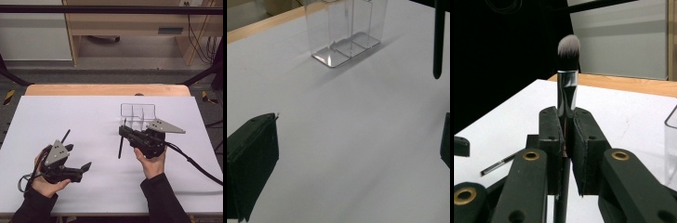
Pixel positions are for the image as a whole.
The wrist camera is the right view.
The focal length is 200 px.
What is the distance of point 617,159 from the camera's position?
72 mm

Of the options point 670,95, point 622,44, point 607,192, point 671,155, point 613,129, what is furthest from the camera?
point 622,44

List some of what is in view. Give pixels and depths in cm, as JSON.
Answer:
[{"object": "makeup brush", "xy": [567, 59], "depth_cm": 8.9}, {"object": "thin black pencil-like stick", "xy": [500, 163], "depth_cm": 35.7}]

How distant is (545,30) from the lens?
58.78 inches

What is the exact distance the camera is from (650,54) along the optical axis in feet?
4.711

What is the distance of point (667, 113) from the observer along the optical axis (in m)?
0.368

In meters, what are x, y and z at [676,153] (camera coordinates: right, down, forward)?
(0.111, 0.043, 0.214)

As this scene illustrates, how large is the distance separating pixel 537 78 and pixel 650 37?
0.867 m

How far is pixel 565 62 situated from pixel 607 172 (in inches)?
1.92

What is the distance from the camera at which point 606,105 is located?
43.5 centimetres

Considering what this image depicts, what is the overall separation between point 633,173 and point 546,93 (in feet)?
1.648

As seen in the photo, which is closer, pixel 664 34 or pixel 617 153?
pixel 617 153

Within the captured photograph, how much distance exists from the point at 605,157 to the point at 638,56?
1556 mm

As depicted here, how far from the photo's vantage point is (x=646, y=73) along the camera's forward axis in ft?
5.013

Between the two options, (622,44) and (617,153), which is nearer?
(617,153)

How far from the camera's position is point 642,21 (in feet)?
4.437

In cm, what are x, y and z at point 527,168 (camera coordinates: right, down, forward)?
(-1.2, 1.8, 6.3)

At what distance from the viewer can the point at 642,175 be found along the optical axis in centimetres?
6.4
